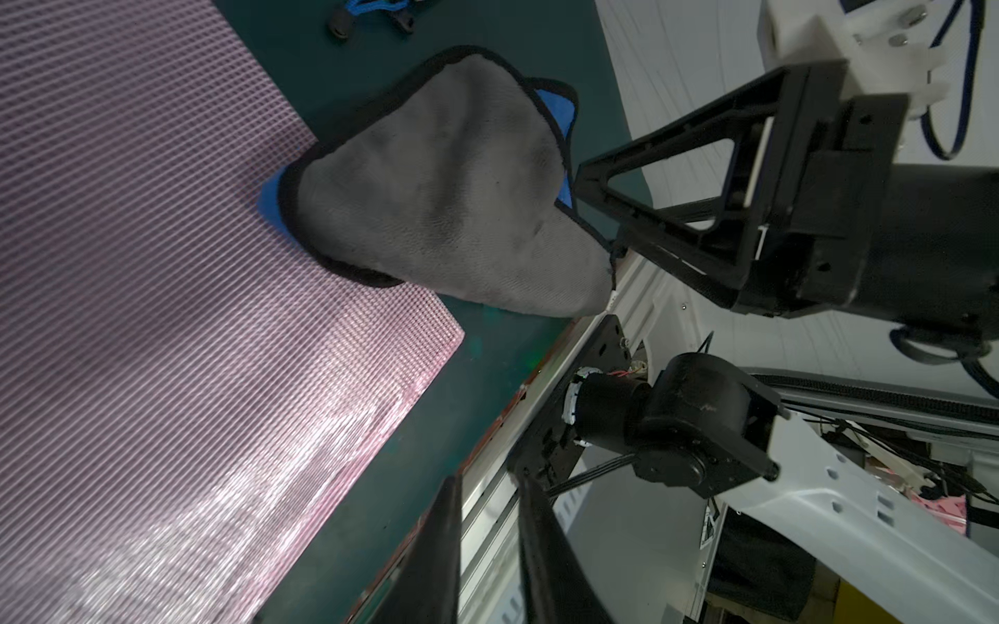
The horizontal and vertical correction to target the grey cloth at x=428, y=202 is 3.9 cm left and 4.6 cm up.
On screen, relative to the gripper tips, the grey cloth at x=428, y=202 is higher.
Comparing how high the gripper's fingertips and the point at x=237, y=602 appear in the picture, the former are higher.
